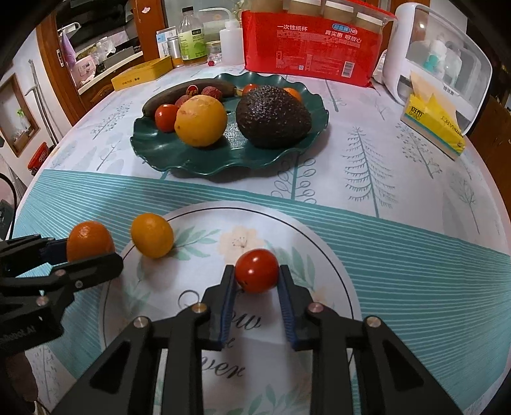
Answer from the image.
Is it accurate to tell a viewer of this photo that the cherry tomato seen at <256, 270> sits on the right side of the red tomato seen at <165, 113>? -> Yes
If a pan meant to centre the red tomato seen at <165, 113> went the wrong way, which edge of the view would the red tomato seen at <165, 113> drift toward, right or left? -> Left
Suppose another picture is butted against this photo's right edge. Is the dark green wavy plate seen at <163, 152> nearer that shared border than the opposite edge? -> No
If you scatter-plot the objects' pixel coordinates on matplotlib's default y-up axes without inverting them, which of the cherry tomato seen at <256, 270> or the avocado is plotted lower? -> The avocado
